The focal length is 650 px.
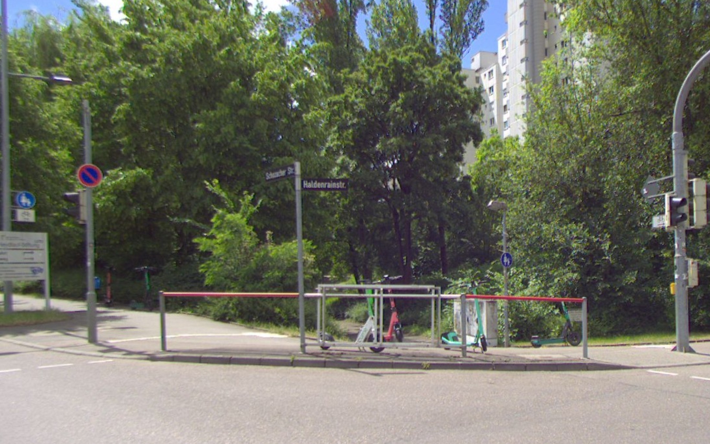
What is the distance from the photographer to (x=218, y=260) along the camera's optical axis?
19.2 metres

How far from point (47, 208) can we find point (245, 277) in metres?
6.37

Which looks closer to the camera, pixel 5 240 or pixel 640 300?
pixel 5 240

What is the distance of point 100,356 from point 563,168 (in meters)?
14.1

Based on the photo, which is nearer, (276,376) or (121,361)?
(276,376)

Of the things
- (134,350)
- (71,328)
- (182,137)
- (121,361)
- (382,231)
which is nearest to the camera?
(121,361)

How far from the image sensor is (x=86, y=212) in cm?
2574

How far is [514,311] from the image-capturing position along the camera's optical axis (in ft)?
63.7

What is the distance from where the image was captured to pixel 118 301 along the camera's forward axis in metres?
22.9

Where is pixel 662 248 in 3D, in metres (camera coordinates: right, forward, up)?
(9.15, 18.41, -0.71)

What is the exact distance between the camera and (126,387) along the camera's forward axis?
818 cm

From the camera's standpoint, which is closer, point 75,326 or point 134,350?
point 134,350

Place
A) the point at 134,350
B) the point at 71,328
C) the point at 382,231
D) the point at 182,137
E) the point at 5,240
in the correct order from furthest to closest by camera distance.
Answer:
the point at 382,231, the point at 182,137, the point at 5,240, the point at 71,328, the point at 134,350

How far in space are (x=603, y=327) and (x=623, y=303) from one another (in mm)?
1178

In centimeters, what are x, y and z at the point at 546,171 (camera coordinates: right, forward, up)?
(634, 2099, 163)

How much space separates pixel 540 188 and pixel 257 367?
1558cm

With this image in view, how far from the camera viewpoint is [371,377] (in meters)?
8.67

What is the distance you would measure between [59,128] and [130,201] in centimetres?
340

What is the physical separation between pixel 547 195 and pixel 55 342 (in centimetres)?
1717

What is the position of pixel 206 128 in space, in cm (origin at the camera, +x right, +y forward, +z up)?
(-477, 2214, 290)

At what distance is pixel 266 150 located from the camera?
24424mm

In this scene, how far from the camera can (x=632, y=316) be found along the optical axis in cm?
1839

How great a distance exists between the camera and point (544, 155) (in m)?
22.8
